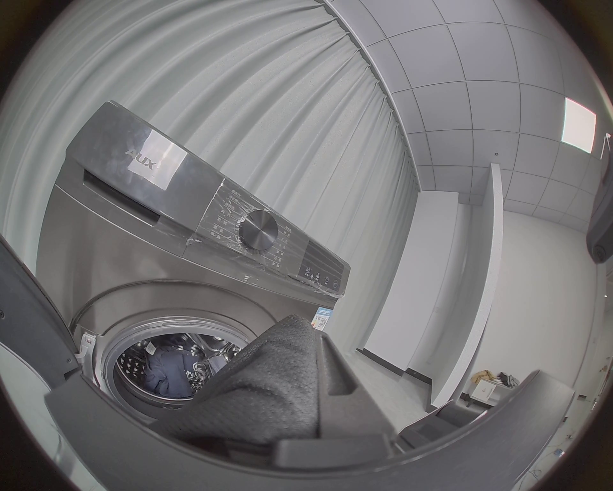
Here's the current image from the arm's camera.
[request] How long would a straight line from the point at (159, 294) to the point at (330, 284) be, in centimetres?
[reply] 32.8 centimetres
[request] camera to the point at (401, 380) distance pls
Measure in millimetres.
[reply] 1549 millimetres
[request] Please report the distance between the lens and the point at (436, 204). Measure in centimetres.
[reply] 231.9 centimetres
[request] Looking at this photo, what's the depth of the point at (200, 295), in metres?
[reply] 0.215 metres
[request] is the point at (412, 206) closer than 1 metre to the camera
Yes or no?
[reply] no
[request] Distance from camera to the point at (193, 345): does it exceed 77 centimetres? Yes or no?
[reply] no
